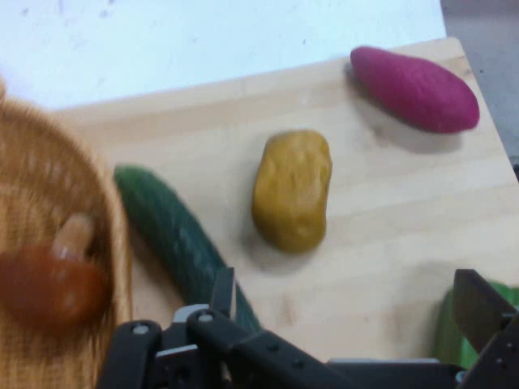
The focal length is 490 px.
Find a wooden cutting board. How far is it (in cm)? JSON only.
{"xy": [424, 203], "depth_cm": 38.1}
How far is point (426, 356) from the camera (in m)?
0.341
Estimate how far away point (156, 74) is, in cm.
45.5
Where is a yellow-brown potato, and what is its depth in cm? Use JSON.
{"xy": [294, 172], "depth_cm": 34.3}
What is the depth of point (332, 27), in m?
0.470
